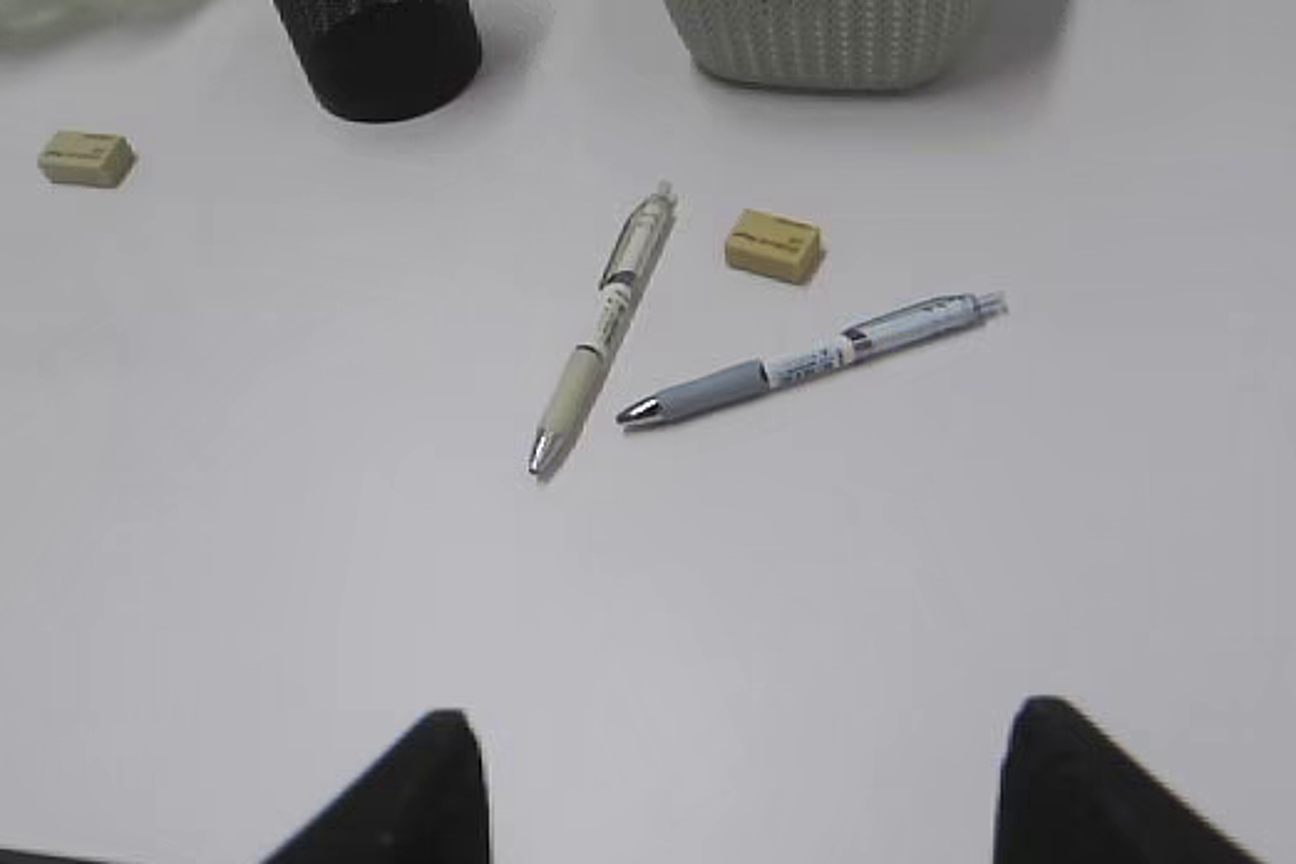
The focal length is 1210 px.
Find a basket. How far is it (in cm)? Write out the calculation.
Pixel: (810, 43)
Edges: (684, 42), (967, 42)
Apparent span = 967 - 684 = 283 px
Real span ≈ 11.6 cm
Depth = focal length * real span / apparent span = 1210 * 11.6 / 283 = 49.6 cm
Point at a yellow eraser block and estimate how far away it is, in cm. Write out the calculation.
Pixel: (770, 244)
Edges: (730, 236), (817, 257)
Apparent span = sqrt((817 - 730)^2 + (257 - 236)^2) = 89 px
Real span ≈ 3.4 cm
Depth = focal length * real span / apparent span = 1210 * 3.4 / 89 = 46.2 cm
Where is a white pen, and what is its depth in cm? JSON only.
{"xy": [644, 232], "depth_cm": 46.7}
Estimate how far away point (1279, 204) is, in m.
0.452
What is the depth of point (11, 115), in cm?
55.7
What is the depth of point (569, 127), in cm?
51.6
